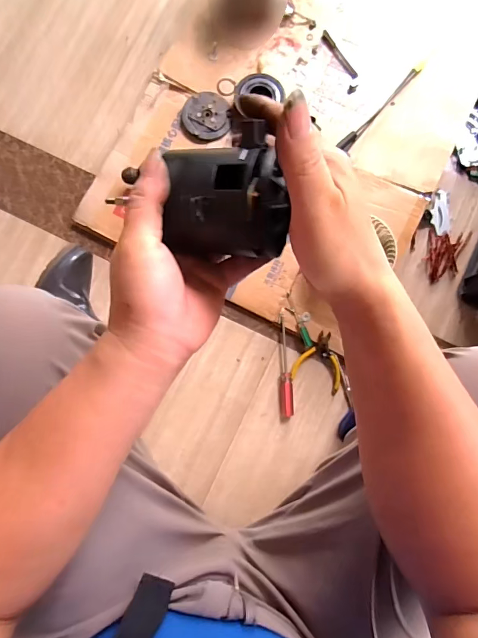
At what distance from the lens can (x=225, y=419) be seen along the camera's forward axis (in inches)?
29.93

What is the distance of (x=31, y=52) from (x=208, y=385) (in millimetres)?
852

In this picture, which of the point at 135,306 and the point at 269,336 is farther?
the point at 269,336

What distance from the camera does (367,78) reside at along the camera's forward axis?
834 millimetres

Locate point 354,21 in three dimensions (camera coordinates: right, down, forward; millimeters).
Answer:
(257, -658, 851)

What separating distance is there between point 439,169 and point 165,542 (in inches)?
31.95

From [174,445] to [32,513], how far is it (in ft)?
1.738

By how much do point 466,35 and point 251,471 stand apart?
3.380 ft

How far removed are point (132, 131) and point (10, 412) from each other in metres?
0.716

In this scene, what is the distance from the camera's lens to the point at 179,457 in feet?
2.458

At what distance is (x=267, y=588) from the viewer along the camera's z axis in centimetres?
38.0

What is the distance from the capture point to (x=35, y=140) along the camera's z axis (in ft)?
2.731

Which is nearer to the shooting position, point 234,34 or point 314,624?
point 314,624

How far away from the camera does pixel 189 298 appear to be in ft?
0.845

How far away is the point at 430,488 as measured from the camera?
23.6 centimetres

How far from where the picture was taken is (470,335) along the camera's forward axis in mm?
793

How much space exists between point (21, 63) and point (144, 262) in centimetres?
95.1

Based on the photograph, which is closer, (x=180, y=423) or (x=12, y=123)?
(x=180, y=423)

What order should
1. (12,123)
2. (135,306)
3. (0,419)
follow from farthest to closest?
(12,123) > (0,419) > (135,306)

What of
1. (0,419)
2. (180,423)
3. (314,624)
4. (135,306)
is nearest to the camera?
(135,306)

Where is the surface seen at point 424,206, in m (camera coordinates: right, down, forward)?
(0.376, -0.227, 0.777)

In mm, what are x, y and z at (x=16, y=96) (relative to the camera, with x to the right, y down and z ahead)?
(-498, -496, 858)

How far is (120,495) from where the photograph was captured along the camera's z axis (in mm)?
358
